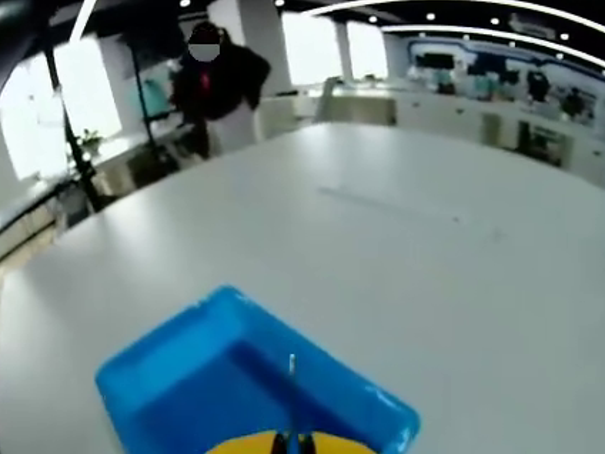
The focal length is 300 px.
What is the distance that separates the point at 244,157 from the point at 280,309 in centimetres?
59.8

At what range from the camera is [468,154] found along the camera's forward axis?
0.680 metres

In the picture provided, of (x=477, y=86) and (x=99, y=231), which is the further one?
(x=477, y=86)

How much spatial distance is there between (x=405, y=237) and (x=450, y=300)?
11.6cm

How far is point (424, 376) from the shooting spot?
7.43 inches

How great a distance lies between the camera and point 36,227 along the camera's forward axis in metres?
2.784

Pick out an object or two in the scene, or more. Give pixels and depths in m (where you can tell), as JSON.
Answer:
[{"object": "container", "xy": [216, 390], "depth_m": 0.191}, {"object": "tweezers", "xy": [291, 384]}]

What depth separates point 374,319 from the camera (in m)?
0.247

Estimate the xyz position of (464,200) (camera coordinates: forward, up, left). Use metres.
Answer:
(0.443, 0.053, -0.262)

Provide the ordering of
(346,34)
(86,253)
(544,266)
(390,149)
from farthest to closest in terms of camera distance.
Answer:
(346,34) > (390,149) > (86,253) > (544,266)

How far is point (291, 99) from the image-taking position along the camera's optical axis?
3.064 meters

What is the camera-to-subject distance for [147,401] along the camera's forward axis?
7.04 inches

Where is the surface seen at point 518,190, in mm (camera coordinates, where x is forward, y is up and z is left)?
(479, 92, -417)

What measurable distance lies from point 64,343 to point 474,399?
0.405m

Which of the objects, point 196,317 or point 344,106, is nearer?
point 196,317

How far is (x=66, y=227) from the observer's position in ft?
5.608

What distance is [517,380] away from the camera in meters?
0.167

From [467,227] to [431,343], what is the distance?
0.713 ft
